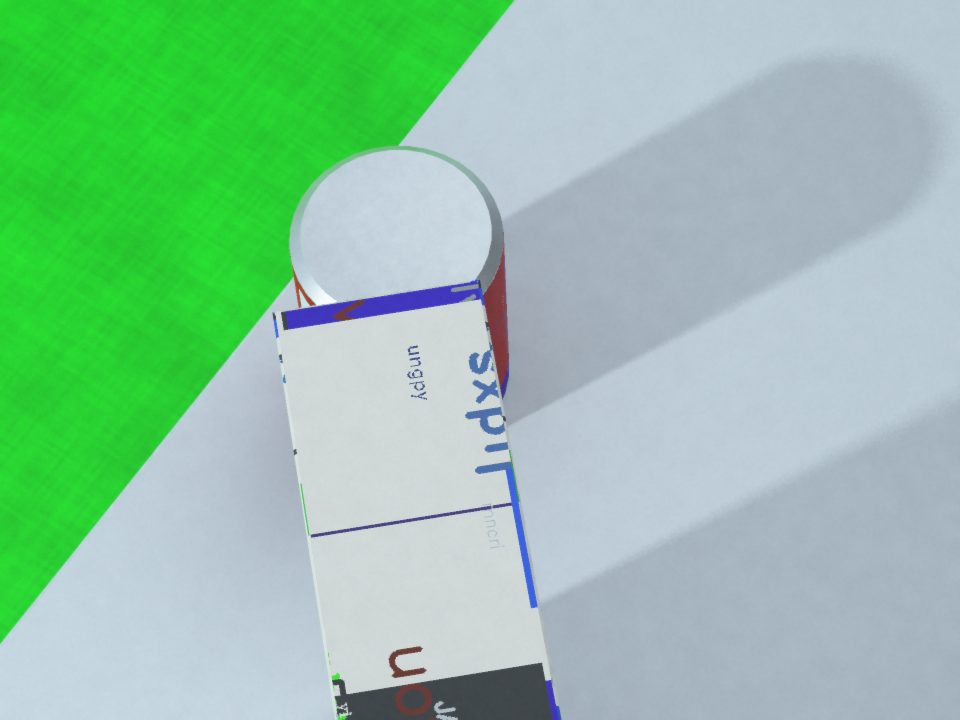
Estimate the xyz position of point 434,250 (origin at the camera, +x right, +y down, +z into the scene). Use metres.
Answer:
(-0.016, -0.038, 1.188)

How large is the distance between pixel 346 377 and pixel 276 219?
1.18 m

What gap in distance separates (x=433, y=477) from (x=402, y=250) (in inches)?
10.28

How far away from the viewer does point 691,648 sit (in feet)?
4.06

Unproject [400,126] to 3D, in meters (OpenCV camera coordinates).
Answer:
(-0.049, -0.145, 2.150)

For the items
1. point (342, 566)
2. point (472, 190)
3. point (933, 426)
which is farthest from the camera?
point (933, 426)

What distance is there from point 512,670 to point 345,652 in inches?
1.75

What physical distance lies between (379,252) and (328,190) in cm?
3.0

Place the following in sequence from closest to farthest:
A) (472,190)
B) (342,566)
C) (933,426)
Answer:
(342,566), (472,190), (933,426)

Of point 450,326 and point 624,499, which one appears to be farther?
point 624,499

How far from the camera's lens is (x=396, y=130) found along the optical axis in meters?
2.15

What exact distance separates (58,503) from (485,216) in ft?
2.94

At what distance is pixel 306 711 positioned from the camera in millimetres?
1231

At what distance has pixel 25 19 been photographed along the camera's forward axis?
2.19 metres

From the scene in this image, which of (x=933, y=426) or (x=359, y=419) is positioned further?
(x=933, y=426)

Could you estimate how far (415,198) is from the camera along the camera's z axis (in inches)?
47.12

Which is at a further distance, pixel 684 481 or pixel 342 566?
pixel 684 481

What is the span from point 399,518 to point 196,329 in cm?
117.0

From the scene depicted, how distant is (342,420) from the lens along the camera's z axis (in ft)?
3.10

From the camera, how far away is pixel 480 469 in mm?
937

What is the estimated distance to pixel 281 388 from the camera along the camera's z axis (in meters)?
1.29

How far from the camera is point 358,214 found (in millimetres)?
1195

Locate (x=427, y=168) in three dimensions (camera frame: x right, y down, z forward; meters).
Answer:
(-0.018, -0.066, 1.202)
